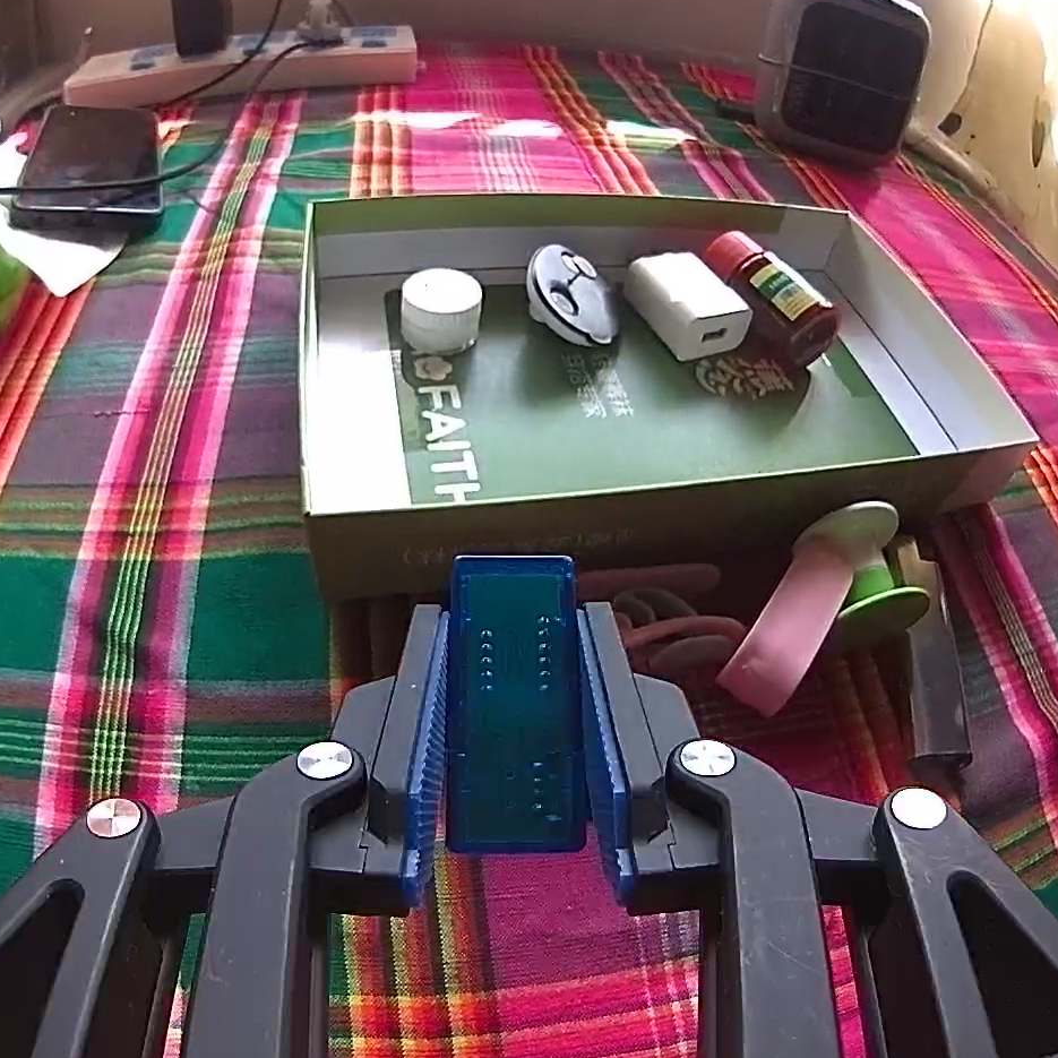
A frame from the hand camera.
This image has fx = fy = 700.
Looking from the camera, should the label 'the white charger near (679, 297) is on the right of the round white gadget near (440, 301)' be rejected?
no

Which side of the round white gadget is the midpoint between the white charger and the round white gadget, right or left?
right

